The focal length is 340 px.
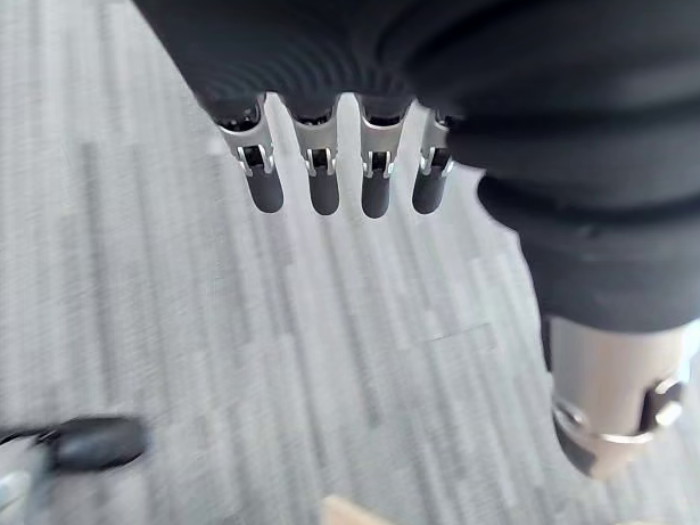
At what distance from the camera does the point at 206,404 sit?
0.55m

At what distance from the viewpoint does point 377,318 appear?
2.417 feet

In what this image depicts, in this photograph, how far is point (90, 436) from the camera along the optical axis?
47.2 cm

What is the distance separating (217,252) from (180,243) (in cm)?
6.2

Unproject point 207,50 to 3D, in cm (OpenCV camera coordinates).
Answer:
(-2.7, -4.0, 6.7)

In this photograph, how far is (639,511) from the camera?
0.92 meters

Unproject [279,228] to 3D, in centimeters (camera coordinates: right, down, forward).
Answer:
(-14.2, -6.8, 70.3)

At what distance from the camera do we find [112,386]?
0.51 meters

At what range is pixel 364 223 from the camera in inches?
31.71

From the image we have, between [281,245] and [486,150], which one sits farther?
[281,245]

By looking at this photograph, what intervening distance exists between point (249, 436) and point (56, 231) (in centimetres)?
43.3

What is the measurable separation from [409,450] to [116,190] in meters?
0.71

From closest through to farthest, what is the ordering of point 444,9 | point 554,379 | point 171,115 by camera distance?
point 444,9, point 554,379, point 171,115

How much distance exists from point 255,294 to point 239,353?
4.27 inches

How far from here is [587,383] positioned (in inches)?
2.35

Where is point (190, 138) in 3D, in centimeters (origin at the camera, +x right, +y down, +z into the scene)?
(-30.5, -23.8, 68.2)

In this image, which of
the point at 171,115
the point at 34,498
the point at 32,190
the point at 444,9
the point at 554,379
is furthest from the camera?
the point at 171,115

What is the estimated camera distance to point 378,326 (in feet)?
2.40

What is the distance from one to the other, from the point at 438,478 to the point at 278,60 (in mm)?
797

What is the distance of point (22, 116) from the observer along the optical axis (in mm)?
568

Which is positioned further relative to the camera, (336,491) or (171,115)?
(171,115)

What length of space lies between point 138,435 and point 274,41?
596 mm

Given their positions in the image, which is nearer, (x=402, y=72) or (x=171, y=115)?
(x=402, y=72)
